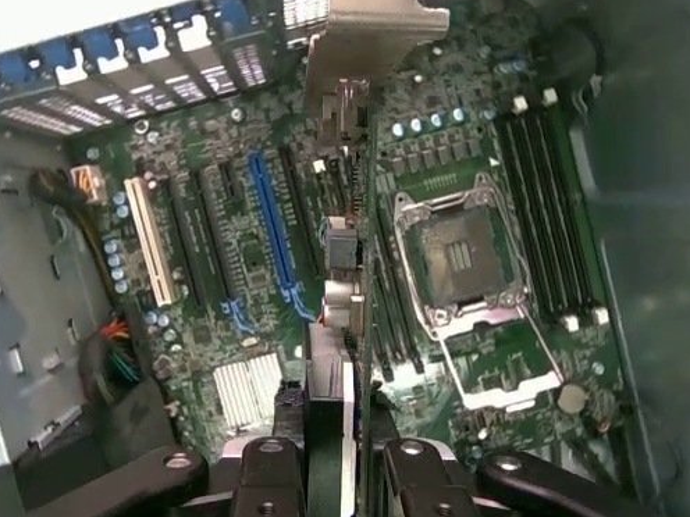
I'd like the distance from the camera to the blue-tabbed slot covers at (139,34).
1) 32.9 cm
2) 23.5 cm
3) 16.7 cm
2)
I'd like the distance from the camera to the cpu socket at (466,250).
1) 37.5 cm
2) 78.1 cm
1)
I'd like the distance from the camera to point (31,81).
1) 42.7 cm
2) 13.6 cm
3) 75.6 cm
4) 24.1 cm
4)
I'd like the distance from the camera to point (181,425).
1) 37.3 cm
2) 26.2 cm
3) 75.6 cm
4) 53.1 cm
1)
